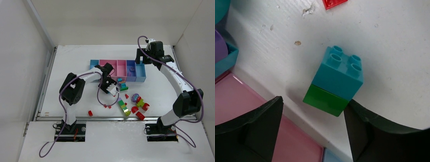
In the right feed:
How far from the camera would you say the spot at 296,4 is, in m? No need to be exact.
0.11m
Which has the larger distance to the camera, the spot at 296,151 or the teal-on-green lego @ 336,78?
the spot at 296,151
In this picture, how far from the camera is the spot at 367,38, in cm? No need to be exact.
12cm
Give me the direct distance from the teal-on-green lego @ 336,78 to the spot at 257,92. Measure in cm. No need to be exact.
11cm
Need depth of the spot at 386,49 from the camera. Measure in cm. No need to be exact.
12cm
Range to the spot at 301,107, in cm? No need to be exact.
17cm
